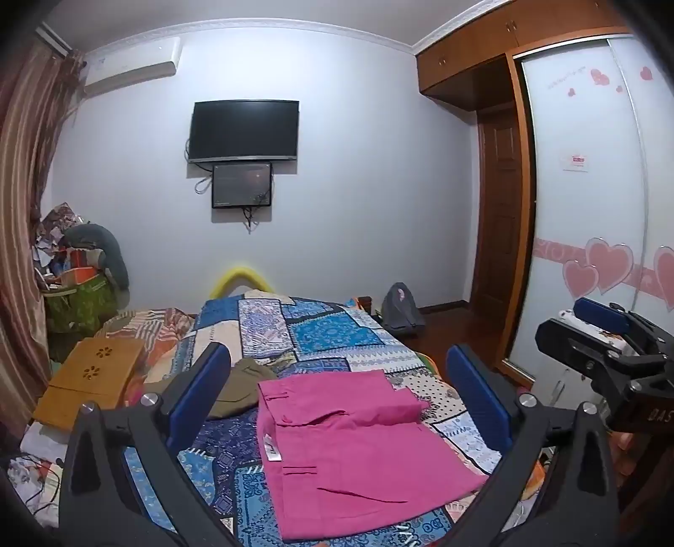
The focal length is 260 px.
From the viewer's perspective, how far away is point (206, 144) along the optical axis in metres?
1.361

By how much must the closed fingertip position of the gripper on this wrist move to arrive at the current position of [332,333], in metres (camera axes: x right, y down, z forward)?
(-0.016, 0.165, 0.690)

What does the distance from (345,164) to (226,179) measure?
2.770ft

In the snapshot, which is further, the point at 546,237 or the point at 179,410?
the point at 546,237

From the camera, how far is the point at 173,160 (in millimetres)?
1364

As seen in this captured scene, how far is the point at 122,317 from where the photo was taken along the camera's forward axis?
36.66 inches

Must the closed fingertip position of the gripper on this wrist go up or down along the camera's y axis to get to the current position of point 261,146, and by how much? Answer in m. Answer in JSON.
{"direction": "up", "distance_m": 0.843}

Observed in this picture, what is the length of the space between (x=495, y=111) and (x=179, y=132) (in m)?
2.639

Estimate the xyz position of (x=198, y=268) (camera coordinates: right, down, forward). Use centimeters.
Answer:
(-95.9, -1.7, 159.3)

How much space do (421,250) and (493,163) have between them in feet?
3.667

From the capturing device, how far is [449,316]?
7.524 ft

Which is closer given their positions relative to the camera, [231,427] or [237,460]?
[237,460]

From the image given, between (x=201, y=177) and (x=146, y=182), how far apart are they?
42.2cm

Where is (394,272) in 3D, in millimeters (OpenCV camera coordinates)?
(476, 10, 2127)

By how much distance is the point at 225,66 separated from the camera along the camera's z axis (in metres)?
1.289

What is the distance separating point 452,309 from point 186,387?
8.807ft

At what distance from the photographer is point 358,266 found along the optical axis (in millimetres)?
1997

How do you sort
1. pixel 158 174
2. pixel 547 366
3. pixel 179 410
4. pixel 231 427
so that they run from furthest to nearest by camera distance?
pixel 158 174 → pixel 547 366 → pixel 231 427 → pixel 179 410

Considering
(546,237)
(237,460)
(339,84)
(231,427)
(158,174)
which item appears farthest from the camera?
(339,84)

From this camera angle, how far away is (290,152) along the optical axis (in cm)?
156.6

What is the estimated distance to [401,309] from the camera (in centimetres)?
187.9

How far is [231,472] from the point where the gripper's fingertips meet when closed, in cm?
36.4

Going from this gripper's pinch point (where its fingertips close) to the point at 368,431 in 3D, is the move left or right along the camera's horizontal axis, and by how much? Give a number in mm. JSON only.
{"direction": "right", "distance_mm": 53}

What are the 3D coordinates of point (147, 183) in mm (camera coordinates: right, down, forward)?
(-1294, -596, 1334)

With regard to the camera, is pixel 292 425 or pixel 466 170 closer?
pixel 292 425

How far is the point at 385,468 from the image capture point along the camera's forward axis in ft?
0.937

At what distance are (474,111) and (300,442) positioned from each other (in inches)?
112.87
